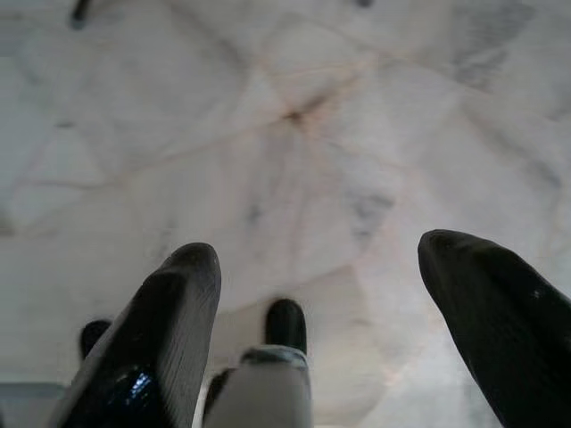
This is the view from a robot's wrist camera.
deeper of pixel column 254, row 334 and pixel column 493, row 18:
pixel column 493, row 18
farther from viewpoint pixel column 285, row 178 vs pixel column 202, row 49:
pixel column 202, row 49
distance camera to pixel column 36, row 100 (cm):
82.1
more distant of pixel column 369, row 307 / pixel column 280, row 39:
pixel column 280, row 39
pixel column 254, row 334 / pixel column 285, row 178 distance (cm):
29.7
spatial distance pixel column 493, row 18 to pixel column 280, row 39 (cm):
50.8
